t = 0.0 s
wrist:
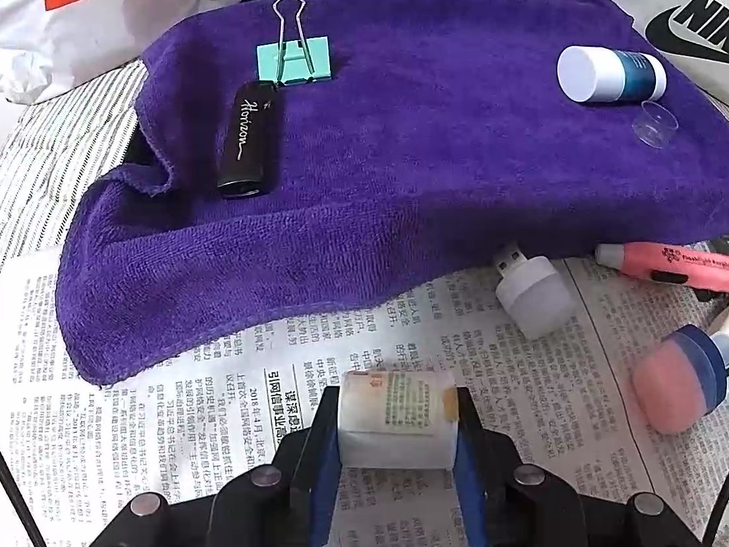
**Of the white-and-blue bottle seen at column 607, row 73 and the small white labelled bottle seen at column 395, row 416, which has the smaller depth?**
small white labelled bottle

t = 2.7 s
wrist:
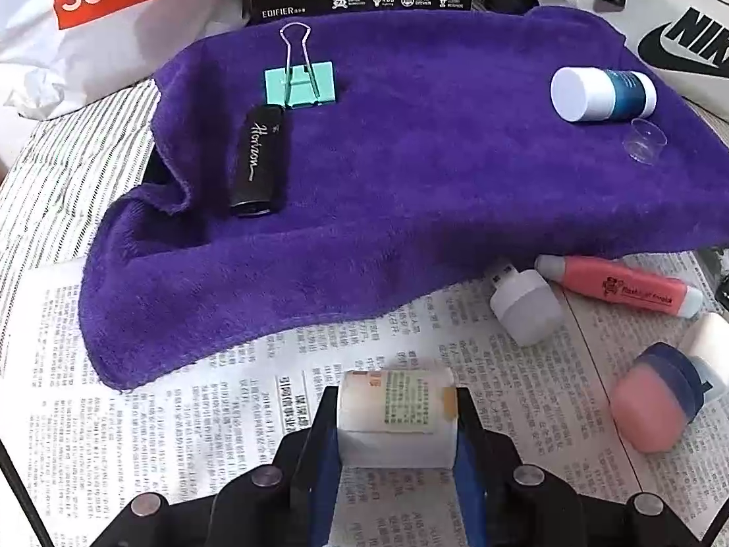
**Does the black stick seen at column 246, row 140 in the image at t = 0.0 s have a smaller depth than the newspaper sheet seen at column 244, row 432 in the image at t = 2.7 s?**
No

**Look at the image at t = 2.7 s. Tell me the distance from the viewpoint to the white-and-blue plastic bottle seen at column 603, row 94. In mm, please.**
204

